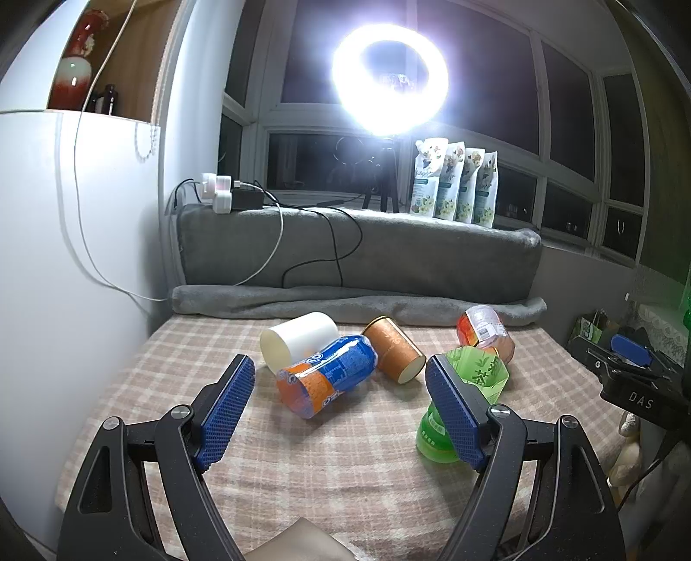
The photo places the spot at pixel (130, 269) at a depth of 14.8 inches.
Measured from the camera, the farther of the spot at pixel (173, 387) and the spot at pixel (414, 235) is the spot at pixel (414, 235).
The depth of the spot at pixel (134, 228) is 14.9 inches.
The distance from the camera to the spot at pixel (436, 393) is 3.9 inches.
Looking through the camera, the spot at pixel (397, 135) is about 21.2 inches away.
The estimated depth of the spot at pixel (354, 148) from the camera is 44.6 inches.
